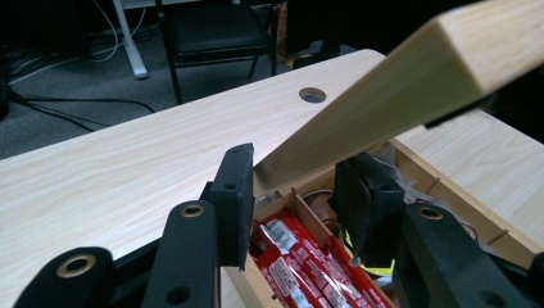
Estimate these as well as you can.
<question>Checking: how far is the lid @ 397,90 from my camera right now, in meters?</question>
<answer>~0.050 meters</answer>
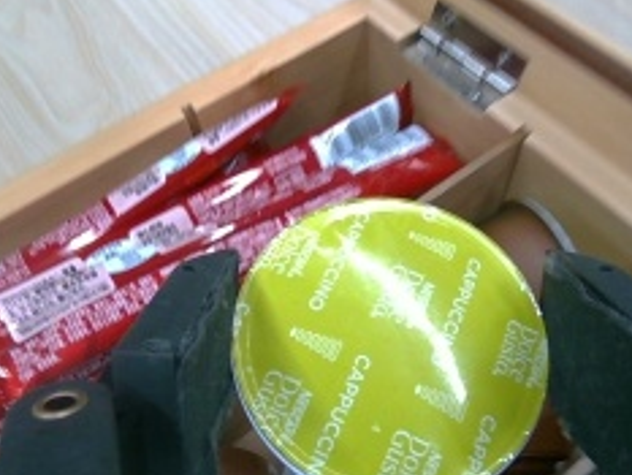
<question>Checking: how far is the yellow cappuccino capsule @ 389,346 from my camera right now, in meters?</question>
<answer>~0.081 meters</answer>
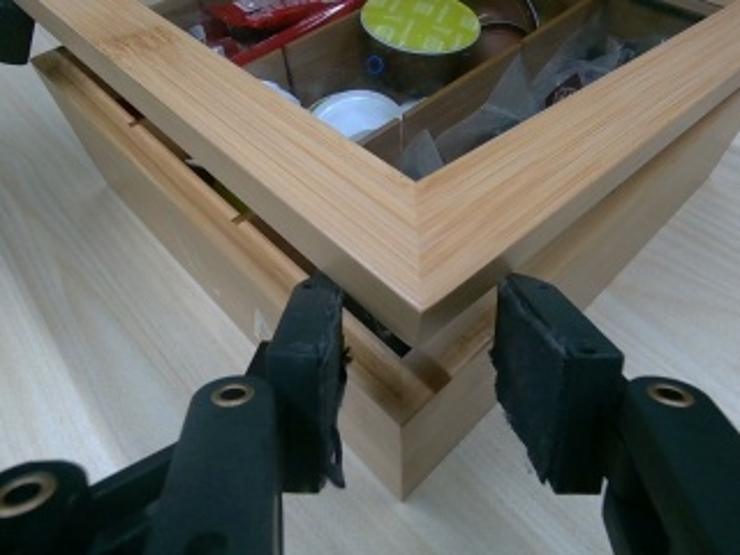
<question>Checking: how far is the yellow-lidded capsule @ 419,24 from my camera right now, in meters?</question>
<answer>~0.216 meters</answer>
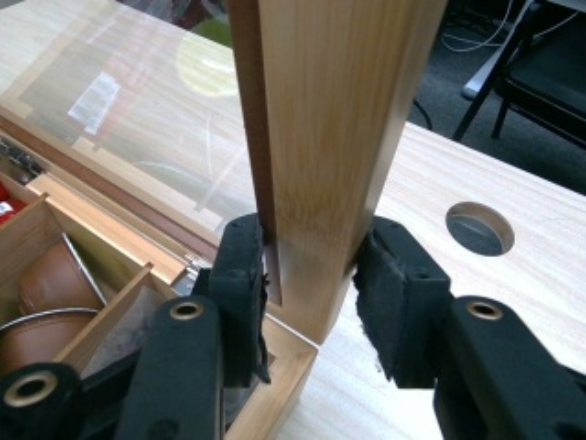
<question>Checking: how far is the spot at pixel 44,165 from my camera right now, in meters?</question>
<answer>~0.197 meters</answer>
